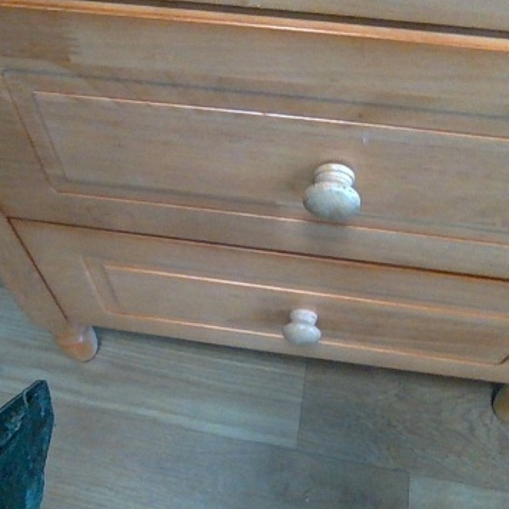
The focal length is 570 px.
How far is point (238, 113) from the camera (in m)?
0.238
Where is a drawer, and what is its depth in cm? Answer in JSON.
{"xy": [210, 293], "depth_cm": 38.6}
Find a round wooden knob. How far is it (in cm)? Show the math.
Location: (332, 198)
Opposite edges: (331, 163), (331, 220)
Span in the image = 220 - 163 = 57 px
Real span ≈ 2.5 cm
Depth = focal length * real span / span in the image = 570 * 2.5 / 57 = 25.0 cm
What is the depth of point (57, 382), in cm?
55.8
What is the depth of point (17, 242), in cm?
36.4
